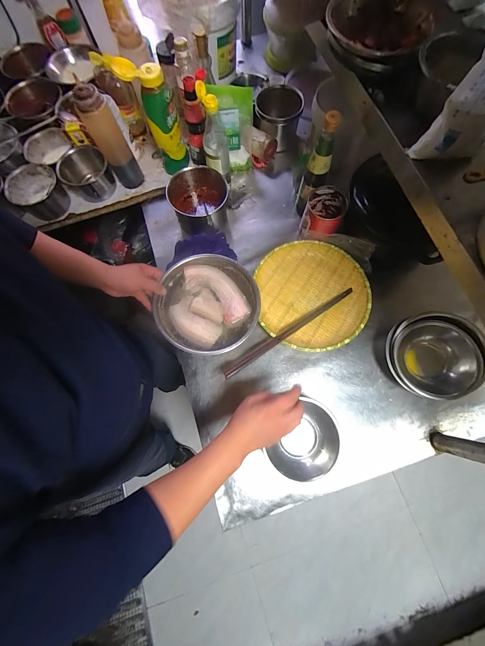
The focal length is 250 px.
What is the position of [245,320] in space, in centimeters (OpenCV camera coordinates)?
(0.7, -0.5, 59.9)

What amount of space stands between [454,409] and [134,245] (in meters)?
1.221

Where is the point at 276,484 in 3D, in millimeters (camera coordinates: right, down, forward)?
(75, 360, 557)

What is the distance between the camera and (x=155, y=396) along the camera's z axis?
1.339m

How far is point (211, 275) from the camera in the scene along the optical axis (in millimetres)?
627

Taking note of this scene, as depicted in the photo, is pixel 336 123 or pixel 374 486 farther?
pixel 374 486

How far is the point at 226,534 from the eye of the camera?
4.094 ft

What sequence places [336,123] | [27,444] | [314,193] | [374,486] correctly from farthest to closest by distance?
1. [374,486]
2. [314,193]
3. [336,123]
4. [27,444]

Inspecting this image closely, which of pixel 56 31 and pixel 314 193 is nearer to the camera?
pixel 314 193

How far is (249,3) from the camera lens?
3.151 feet

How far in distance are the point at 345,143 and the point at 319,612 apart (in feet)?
6.152

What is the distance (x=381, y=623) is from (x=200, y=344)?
154.9 cm

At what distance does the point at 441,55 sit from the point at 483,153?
18.6 cm

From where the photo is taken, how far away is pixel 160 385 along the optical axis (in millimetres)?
1307

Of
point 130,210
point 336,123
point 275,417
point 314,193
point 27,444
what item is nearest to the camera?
point 27,444

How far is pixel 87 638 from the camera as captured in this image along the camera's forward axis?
113.1 cm

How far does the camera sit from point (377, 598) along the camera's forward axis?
3.678ft

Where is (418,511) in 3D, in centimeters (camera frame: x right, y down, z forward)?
(83.3, 89.1, 118.6)

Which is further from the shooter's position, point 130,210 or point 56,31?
point 130,210

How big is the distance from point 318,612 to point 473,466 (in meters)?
0.976

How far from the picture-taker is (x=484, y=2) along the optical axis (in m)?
0.757

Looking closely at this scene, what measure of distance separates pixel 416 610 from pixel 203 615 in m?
0.953

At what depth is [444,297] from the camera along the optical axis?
25.90 inches
